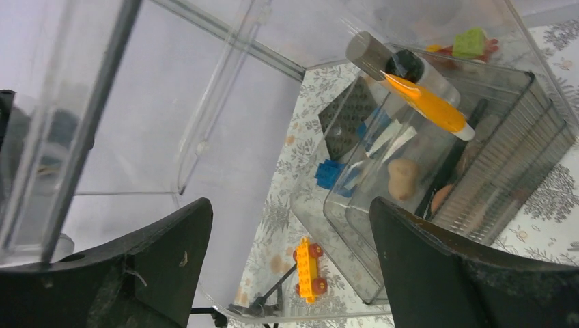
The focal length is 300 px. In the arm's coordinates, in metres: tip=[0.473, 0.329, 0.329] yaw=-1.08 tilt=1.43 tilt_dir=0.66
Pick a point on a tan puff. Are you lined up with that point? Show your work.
Tan puff: pixel (403, 175)
Where the gripper would land, going straight down: (513, 263)
Offset right in the picture ≈ -0.062 m
Offset up in the picture ≈ 0.106 m
Picture right, in the arm's axes = (cos(yaw), sin(yaw)) = (cos(-1.08), sin(-1.08)) = (0.471, -0.882)
Picture up, in the arm's axes = (-sin(yaw), cos(yaw)) = (0.882, 0.471)
Move = offset right × picture right + offset up × picture up = -0.062 × (0.471, -0.882) + 0.106 × (0.882, 0.471) = (0.064, 0.105) m
Goal = tip + move = (0.473, 0.329) + (0.064, 0.105) = (0.537, 0.434) m
Length of the move = √(0.064² + 0.105²) = 0.123 m
Lined up (within 0.02 m)? 0.123 ≥ 0.02, so no
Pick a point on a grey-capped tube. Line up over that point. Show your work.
Grey-capped tube: pixel (365, 49)
Where the gripper would land, going straight down: (513, 263)
Offset right in the picture ≈ 0.002 m
Offset up in the picture ≈ 0.173 m
Picture right, in the arm's axes = (cos(yaw), sin(yaw)) = (cos(-1.08), sin(-1.08)) = (0.471, -0.882)
Picture up, in the arm's axes = (-sin(yaw), cos(yaw)) = (0.882, 0.471)
Move = offset right × picture right + offset up × picture up = 0.002 × (0.471, -0.882) + 0.173 × (0.882, 0.471) = (0.154, 0.080) m
Goal = tip + move = (0.473, 0.329) + (0.154, 0.080) = (0.627, 0.409) m
Length of the move = √(0.154² + 0.080²) = 0.174 m
Lined up before the move (within 0.02 m)? 0.174 ≥ 0.02, so no
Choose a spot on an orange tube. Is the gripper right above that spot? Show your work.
Orange tube: pixel (427, 104)
Where the gripper would land, going straight down: (513, 263)
Offset right in the picture ≈ 0.030 m (measured in the arm's xy plane; from this camera angle, the point appears left of the landing spot)
Offset up in the picture ≈ 0.105 m
Picture right, in the arm's axes = (cos(yaw), sin(yaw)) = (cos(-1.08), sin(-1.08)) = (0.471, -0.882)
Picture up, in the arm's axes = (-sin(yaw), cos(yaw)) = (0.882, 0.471)
Move = offset right × picture right + offset up × picture up = 0.030 × (0.471, -0.882) + 0.105 × (0.882, 0.471) = (0.107, 0.023) m
Goal = tip + move = (0.473, 0.329) + (0.107, 0.023) = (0.580, 0.352) m
Length of the move = √(0.107² + 0.023²) = 0.109 m
Lined up (within 0.02 m)? 0.109 ≥ 0.02, so no
